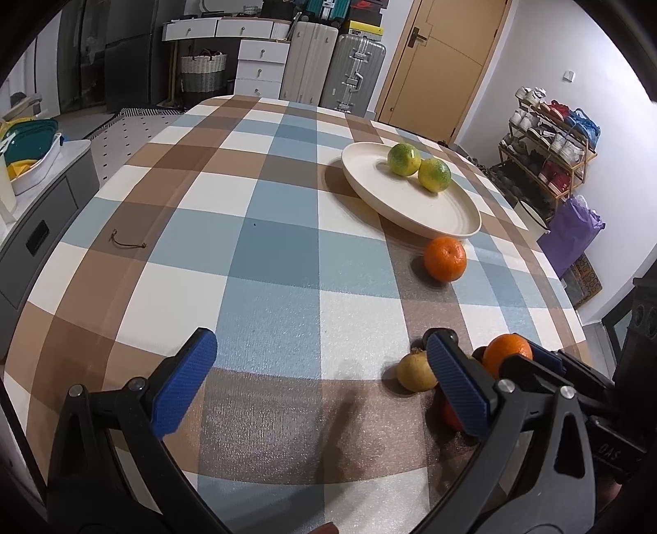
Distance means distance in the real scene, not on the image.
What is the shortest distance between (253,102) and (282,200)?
36.9cm

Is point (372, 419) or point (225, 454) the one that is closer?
point (225, 454)

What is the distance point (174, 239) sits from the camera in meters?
0.180

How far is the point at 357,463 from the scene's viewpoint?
107 millimetres

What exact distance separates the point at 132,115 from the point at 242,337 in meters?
2.221

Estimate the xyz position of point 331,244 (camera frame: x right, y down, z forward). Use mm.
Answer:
(8, -11, 220)

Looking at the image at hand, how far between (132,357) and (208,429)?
6.4cm

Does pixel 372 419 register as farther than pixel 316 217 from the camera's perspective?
No

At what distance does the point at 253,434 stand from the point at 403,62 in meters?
2.614

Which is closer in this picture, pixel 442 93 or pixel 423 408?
pixel 423 408

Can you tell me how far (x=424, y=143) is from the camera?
54.3 cm

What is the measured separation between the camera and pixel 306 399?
12.9 cm

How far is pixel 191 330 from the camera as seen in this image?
0.454ft

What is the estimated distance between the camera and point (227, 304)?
0.158 meters

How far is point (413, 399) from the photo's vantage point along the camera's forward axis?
14.1cm

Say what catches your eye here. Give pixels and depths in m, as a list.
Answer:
- yellowish fruit (415, 370): 0.133 m

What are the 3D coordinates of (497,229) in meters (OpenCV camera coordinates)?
(0.289, -0.045, 0.343)

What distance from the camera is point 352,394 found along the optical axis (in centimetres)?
13.7
